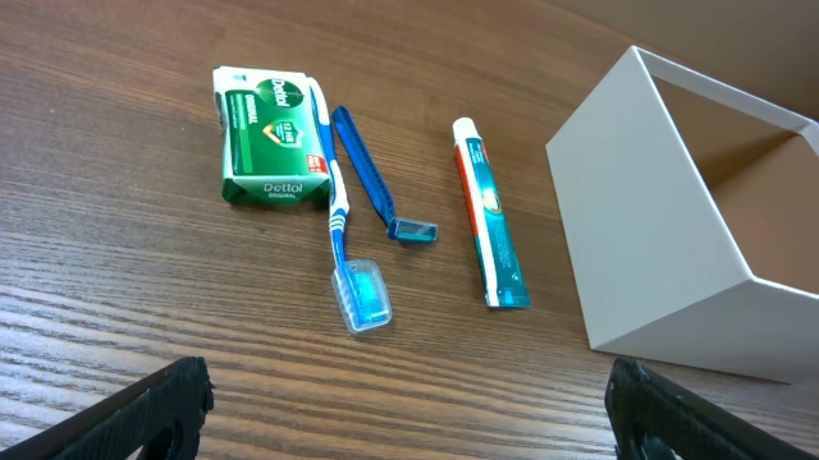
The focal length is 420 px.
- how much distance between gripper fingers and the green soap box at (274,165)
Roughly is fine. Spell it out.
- sixteen centimetres
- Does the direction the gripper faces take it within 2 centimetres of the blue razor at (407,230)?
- no
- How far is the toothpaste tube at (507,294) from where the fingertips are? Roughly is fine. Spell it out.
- sixteen centimetres
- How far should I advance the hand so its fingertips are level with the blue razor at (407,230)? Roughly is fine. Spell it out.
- fifteen centimetres
